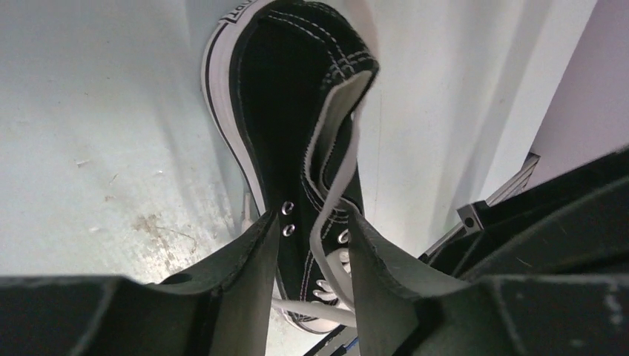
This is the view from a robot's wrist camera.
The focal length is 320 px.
nearer to lens (the point at (533,256) / the point at (219,272)): the point at (219,272)
the point at (130,132) to the point at (449,221) dist: 0.446 meters
the point at (25,115) vs the point at (411,331) nearer: the point at (411,331)
